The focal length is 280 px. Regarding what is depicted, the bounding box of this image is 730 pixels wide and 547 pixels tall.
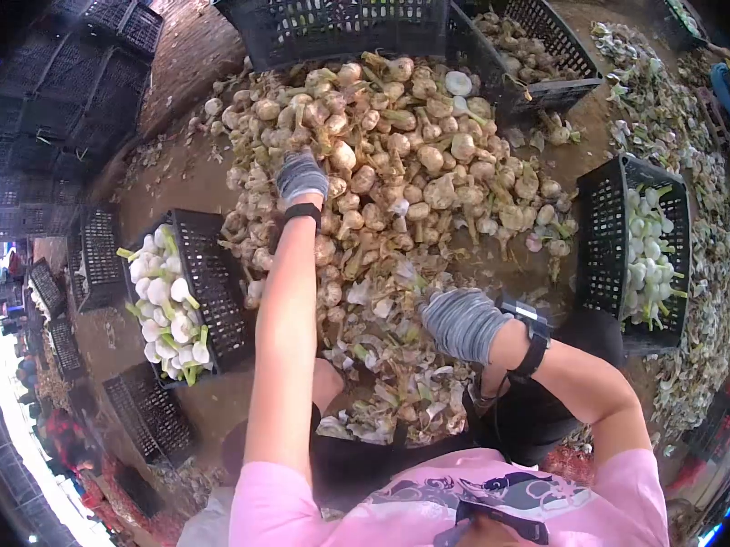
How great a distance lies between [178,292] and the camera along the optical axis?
55.1 centimetres

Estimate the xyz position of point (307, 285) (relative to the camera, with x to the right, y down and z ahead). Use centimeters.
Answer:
(-7.1, 1.5, 34.4)

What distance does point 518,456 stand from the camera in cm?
57.1

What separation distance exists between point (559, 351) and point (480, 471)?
6.65 inches

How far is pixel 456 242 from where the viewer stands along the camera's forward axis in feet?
2.22

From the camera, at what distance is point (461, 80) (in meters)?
0.49

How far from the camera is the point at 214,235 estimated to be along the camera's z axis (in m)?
0.77

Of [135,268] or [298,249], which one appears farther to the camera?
[135,268]

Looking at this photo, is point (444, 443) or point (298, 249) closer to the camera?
point (298, 249)

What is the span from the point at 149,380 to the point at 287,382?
830mm

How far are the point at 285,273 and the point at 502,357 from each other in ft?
0.86

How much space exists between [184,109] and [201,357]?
1056mm

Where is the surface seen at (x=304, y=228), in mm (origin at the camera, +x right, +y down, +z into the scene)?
(-84, -63, 379)

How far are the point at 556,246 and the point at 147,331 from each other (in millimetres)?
1032

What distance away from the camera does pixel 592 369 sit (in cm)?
22.4

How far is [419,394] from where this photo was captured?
2.197 ft

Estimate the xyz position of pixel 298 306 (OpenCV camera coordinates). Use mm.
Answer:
(-77, 38, 314)

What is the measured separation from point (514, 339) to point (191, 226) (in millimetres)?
795

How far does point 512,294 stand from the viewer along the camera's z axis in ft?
2.21

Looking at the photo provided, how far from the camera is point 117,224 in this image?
91.5cm
